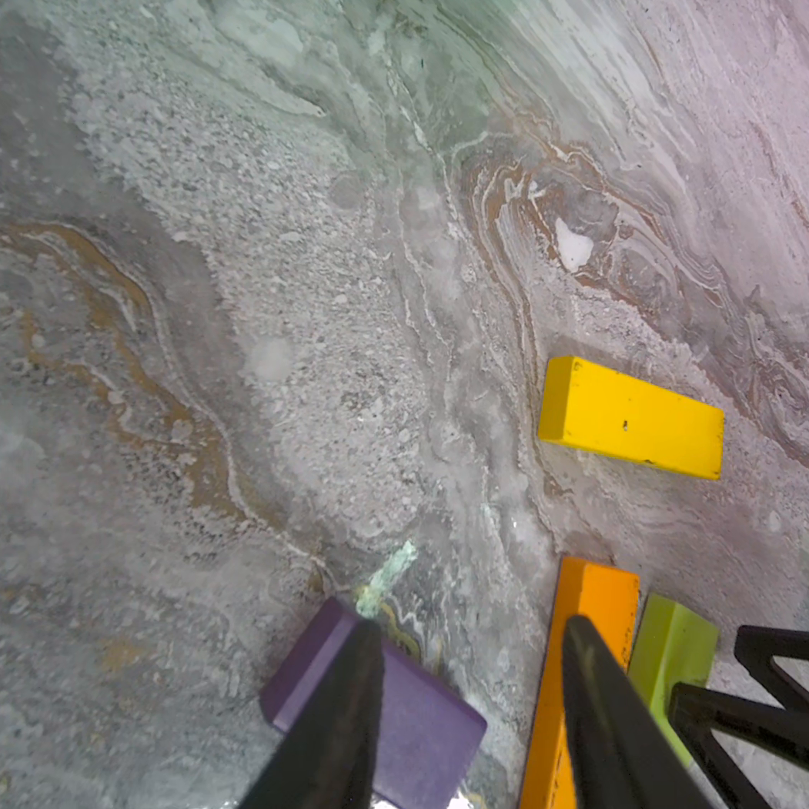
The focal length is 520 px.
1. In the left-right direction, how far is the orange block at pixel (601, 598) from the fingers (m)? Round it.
0.05 m to the right
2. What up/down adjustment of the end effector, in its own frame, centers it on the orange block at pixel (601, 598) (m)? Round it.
0.07 m down
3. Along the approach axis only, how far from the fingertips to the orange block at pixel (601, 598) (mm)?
65 mm
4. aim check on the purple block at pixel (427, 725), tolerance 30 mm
No
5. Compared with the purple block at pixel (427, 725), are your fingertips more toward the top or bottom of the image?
Top
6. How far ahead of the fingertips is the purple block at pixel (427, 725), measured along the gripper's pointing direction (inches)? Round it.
1 in
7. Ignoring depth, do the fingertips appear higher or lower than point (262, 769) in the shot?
Higher
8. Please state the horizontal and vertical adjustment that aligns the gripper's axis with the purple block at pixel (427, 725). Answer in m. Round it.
0.01 m to the left and 0.07 m down
